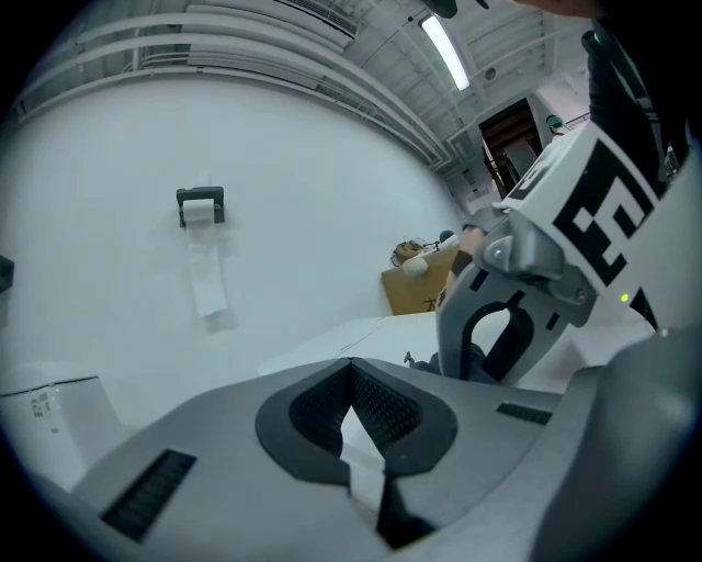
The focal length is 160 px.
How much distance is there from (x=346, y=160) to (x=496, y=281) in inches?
52.87

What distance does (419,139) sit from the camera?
209.4 cm

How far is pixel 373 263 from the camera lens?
0.957 metres

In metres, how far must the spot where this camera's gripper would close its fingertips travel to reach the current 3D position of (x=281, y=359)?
0.390

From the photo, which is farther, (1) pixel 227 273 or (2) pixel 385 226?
(2) pixel 385 226

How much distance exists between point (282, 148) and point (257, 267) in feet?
2.394

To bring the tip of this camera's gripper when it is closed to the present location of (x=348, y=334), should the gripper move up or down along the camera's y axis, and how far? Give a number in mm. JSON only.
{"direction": "down", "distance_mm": 114}

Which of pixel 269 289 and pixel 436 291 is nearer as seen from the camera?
pixel 269 289

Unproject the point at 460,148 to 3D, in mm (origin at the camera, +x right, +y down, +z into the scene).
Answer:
(2177, -2637, 2443)

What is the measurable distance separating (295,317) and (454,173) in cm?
474.0

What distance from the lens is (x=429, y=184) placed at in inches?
88.33

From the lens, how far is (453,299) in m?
0.104

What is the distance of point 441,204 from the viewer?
234.0cm

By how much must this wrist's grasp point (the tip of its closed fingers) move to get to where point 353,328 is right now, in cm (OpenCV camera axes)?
(-0.1, 10.9, 42.5)

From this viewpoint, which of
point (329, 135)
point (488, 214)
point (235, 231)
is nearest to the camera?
point (488, 214)

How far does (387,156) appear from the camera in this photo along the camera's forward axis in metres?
1.584

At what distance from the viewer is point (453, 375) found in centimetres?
11.0

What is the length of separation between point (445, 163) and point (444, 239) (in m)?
3.176

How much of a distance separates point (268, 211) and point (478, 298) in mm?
769

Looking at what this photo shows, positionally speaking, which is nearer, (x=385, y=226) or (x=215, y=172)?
(x=215, y=172)

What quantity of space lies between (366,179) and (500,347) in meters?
1.356

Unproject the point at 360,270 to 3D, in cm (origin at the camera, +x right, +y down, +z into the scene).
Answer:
(4.7, -5.0, 88.0)

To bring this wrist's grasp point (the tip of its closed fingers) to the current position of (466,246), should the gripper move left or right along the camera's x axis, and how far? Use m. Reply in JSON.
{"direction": "right", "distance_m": 0.081}

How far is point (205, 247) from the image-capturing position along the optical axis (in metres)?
0.434

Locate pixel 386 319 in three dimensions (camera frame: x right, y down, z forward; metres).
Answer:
(0.112, 0.128, 0.516)

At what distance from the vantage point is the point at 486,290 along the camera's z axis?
0.297 feet

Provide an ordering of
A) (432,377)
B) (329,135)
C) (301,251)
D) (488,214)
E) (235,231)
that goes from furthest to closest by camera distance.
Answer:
(329,135)
(301,251)
(235,231)
(488,214)
(432,377)
